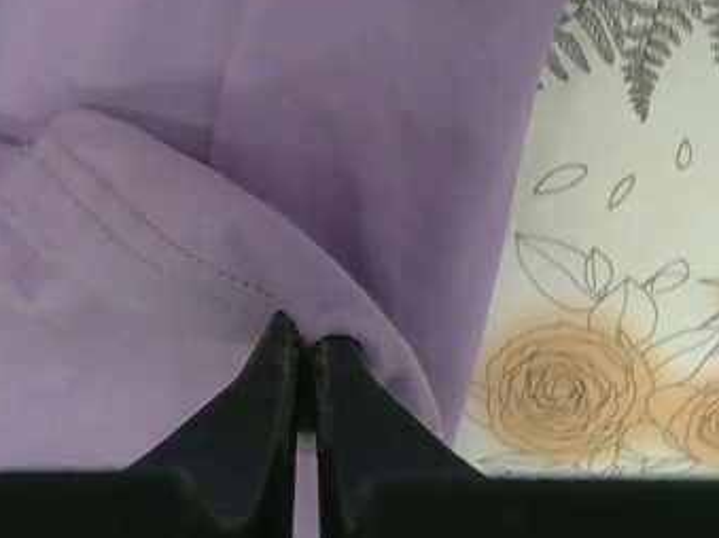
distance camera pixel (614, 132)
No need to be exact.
18 cm.
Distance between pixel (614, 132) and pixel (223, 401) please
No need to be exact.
12 cm.
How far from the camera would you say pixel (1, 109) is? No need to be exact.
19 cm.
